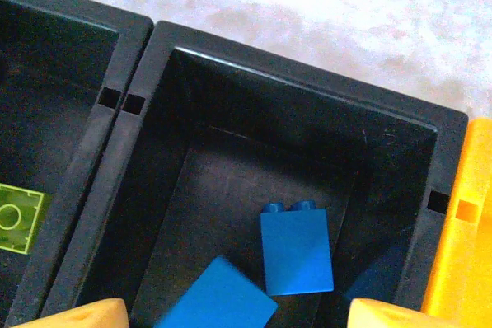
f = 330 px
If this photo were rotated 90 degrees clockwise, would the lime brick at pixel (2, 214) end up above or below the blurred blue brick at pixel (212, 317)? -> above
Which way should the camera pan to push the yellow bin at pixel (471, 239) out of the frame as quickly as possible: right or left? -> left
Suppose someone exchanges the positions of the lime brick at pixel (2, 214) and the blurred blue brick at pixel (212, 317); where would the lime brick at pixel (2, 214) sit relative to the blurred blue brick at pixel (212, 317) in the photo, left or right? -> right
